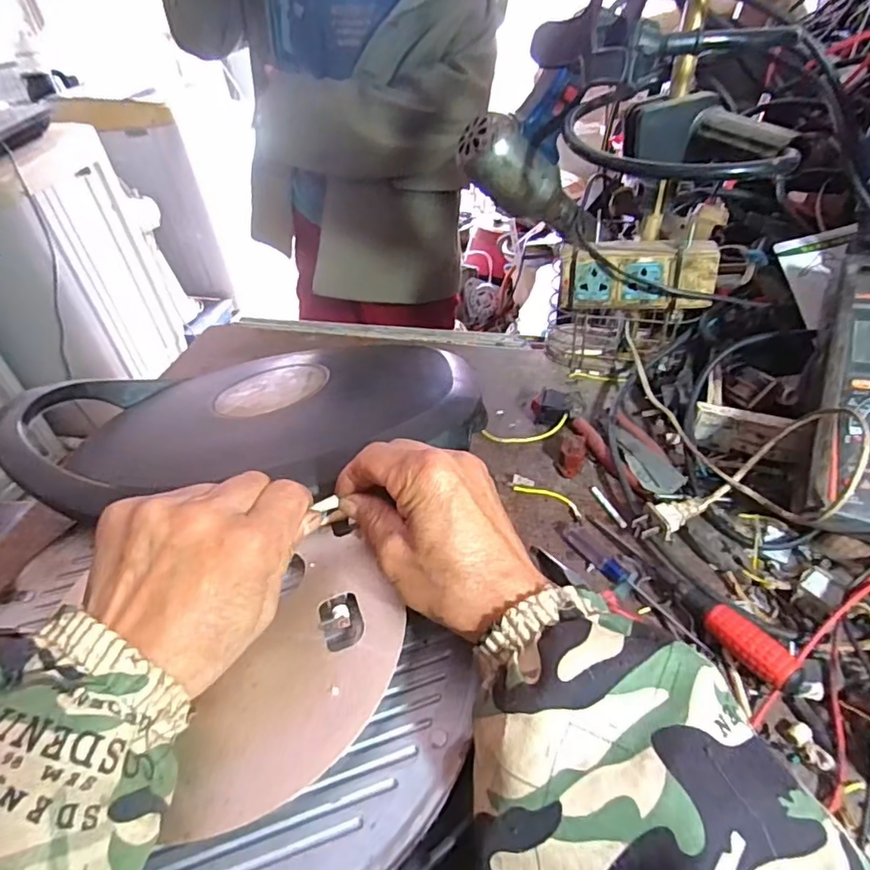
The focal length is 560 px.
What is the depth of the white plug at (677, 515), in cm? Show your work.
Endpoints: (636, 521), (721, 499)
Physical span ≈ 6.9 cm
Apparent span = √((721 − 636)² + (521 − 499)²) = 88 px
Depth = focal length × physical span / apparent span = 560 × 6.9 / 88 = 43.9 cm
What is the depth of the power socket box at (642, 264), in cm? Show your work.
Endpoints: (561, 274), (717, 274)
Physical span ≈ 14.4 cm
Apparent span = 717 − 561 = 156 px
Depth = focal length × physical span / apparent span = 560 × 14.4 / 156 = 51.7 cm
